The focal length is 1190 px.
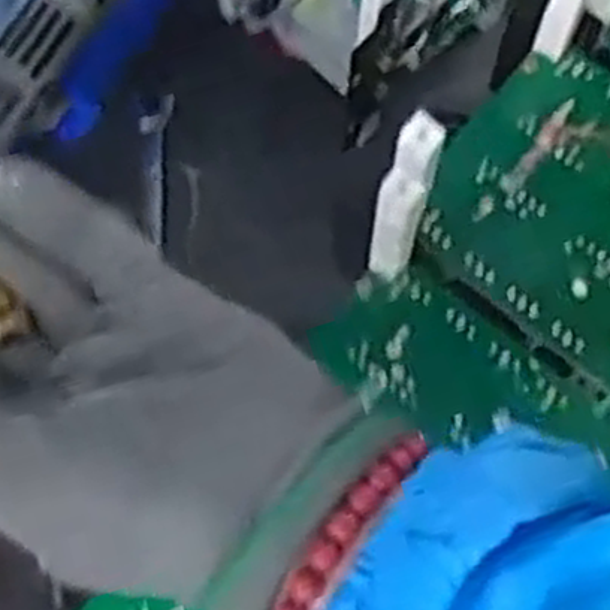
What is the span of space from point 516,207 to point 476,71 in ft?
0.656

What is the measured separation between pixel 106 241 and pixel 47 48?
214mm

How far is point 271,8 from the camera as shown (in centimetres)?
56.0

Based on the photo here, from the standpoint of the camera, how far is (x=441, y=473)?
0.301 m

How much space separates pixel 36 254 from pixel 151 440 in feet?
0.260

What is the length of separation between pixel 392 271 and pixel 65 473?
0.206 metres

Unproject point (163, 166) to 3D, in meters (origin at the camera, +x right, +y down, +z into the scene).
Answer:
(-0.074, -0.072, 0.621)

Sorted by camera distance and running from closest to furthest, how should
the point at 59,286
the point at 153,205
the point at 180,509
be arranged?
the point at 180,509, the point at 59,286, the point at 153,205

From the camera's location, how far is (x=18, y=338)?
1.169 feet

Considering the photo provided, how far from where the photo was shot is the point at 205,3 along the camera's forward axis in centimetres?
63.0

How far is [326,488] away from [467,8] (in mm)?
355

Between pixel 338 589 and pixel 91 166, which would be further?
pixel 91 166

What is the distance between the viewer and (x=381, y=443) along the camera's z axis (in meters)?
0.311

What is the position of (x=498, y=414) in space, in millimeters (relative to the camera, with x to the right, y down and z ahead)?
(74, 42, 460)

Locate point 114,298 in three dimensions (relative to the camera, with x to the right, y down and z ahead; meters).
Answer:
(-0.055, -0.002, 0.347)

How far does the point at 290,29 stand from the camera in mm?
572

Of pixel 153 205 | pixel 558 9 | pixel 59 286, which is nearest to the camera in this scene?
pixel 59 286

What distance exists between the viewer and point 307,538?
0.294m

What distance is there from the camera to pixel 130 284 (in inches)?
13.71

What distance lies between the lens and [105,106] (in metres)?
0.625

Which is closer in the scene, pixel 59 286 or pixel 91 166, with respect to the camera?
pixel 59 286

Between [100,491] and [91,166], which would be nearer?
[100,491]

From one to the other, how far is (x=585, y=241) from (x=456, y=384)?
8.0 cm
